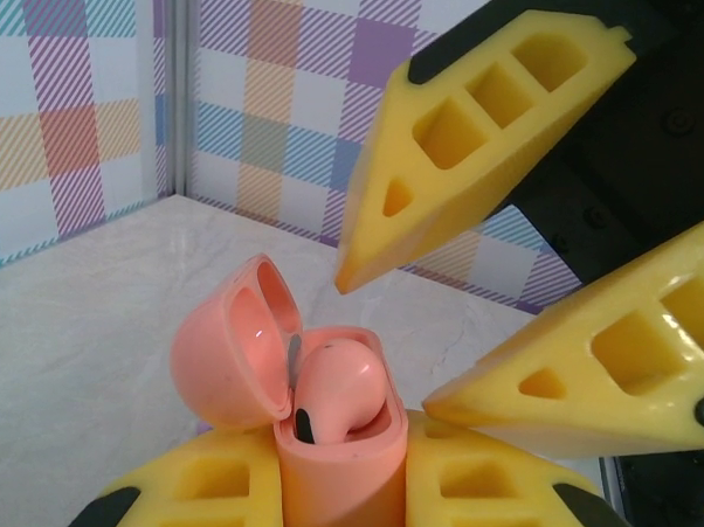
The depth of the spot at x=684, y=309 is 7.3 cm.
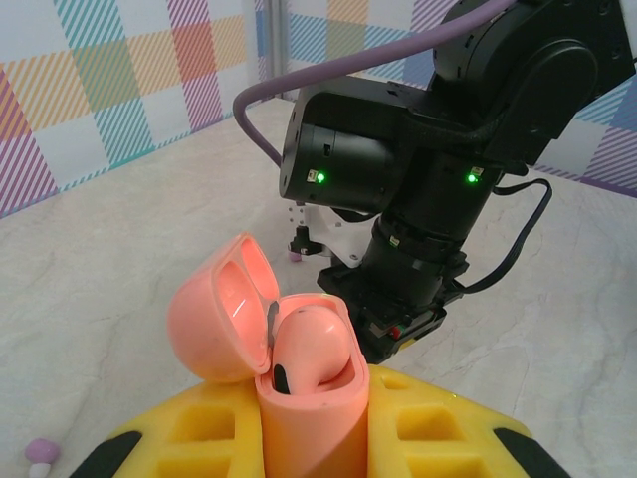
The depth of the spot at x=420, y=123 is 19.2 cm.
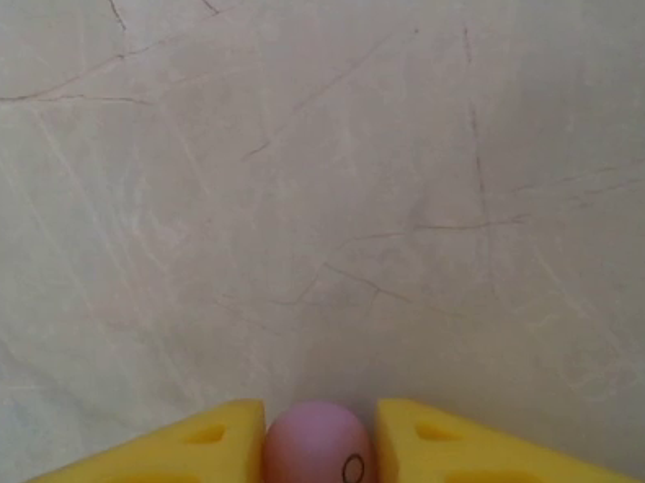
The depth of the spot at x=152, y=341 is 10.7 cm.
